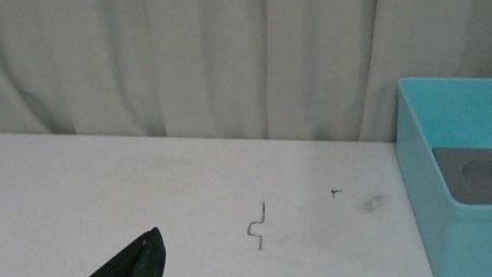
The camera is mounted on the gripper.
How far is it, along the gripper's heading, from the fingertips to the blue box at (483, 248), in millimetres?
208 millimetres
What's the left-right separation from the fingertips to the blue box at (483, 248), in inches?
5.4 inches right
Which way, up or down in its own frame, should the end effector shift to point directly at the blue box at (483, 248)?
down
